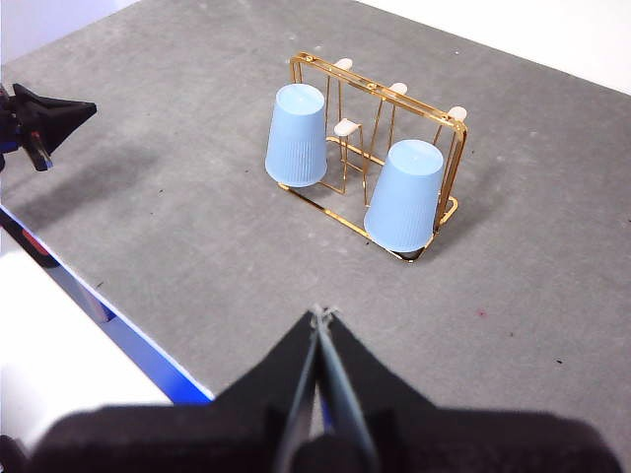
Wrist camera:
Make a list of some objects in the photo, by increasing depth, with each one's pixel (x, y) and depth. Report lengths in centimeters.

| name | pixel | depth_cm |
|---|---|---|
| light blue plastic cup | [399, 217] | 47.4 |
| light blue plastic cup | [296, 157] | 51.5 |
| gold metal cup rack | [346, 143] | 56.5 |

